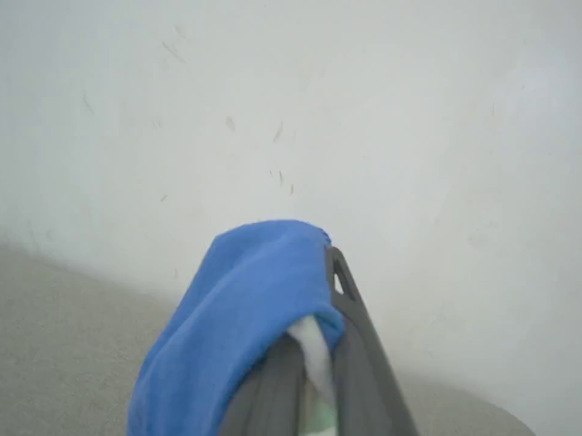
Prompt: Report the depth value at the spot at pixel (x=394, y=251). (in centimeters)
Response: 39.4 cm

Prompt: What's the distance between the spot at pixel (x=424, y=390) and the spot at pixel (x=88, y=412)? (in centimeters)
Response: 36.7 cm

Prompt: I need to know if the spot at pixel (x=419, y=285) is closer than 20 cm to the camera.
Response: nope

